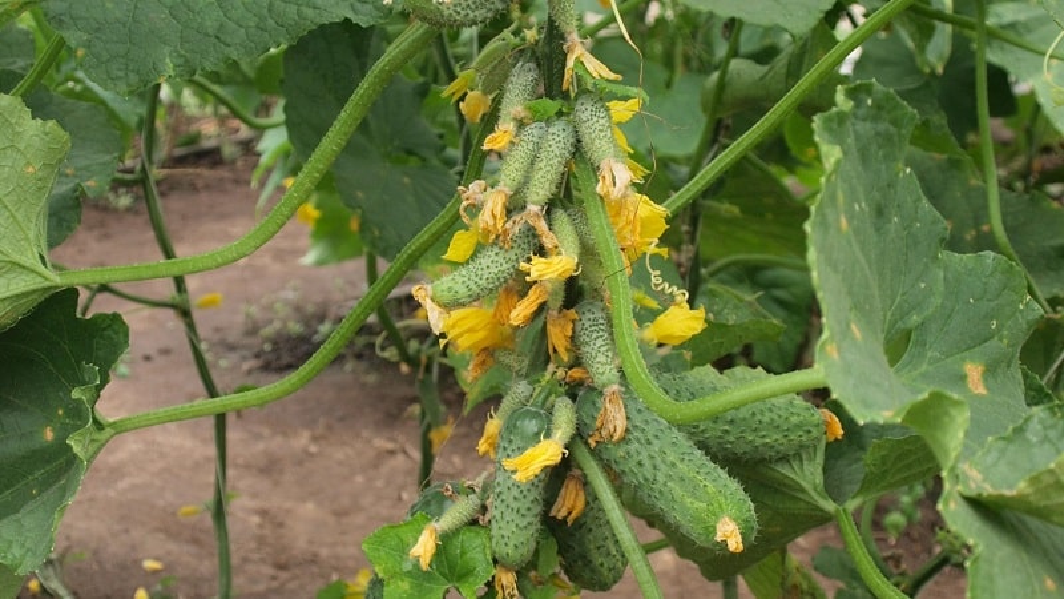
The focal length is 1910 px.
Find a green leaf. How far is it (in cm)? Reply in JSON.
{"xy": [906, 282], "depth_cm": 74.6}
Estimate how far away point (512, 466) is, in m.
0.739
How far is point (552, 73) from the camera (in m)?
0.785
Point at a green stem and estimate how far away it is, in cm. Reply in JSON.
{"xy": [298, 187], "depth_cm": 82.8}
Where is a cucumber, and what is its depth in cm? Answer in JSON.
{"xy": [672, 478], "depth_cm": 73.7}
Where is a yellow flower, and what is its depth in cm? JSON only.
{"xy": [475, 330], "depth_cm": 79.6}
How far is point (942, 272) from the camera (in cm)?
76.8
